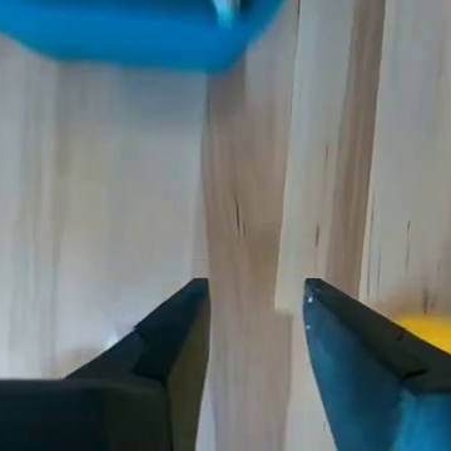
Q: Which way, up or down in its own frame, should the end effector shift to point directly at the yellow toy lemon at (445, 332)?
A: Move down.
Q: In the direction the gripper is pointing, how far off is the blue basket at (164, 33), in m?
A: Looks like 0.068 metres.
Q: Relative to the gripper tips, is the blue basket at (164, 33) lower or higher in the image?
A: The blue basket at (164, 33) is higher in the image.
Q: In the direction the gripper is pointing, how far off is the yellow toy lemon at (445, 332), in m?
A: Looks like 0.062 metres.
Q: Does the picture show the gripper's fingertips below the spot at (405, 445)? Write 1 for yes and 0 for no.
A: 0.
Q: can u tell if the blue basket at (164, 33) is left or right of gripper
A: Left, judging by the image.
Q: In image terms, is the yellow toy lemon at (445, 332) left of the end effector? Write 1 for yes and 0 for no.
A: 0
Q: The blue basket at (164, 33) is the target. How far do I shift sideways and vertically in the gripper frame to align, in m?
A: It's 0.032 metres left and 0.072 metres up.
